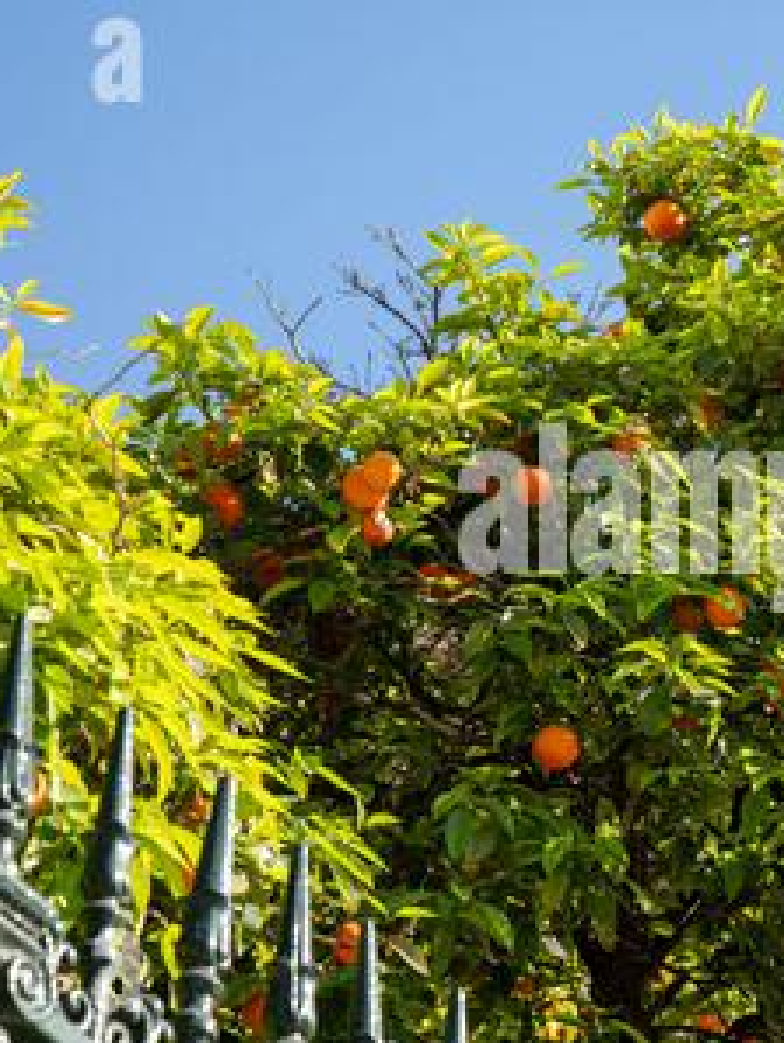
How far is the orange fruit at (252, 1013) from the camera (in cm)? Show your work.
Endpoints: (255, 991), (252, 1036)
True size ~ 11.2 cm
Apparent size = sqrt((255 - 252)**2 + (1036 - 991)**2) = 45 px
Focal length ~ 2730 px
Depth = focal length * true size / apparent size = 2730 * 11.2 / 45 = 679.5 cm
